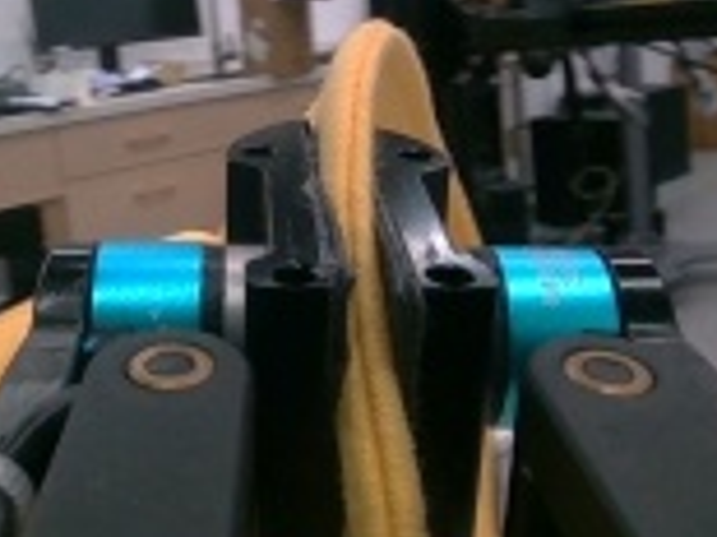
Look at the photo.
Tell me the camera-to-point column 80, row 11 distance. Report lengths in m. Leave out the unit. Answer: 3.02
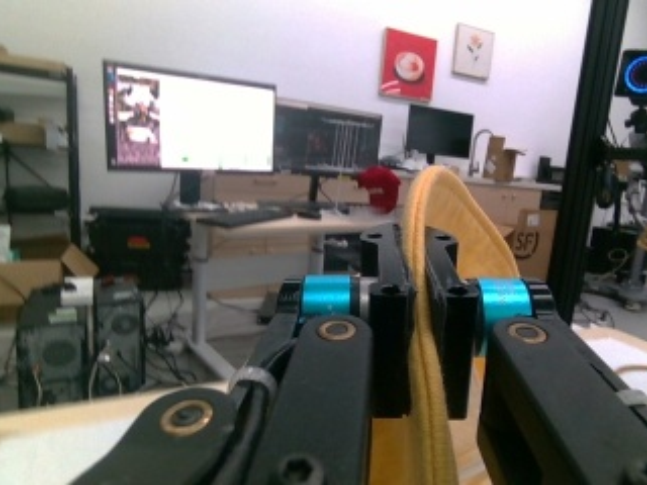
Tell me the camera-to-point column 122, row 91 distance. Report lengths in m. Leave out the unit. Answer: 1.55
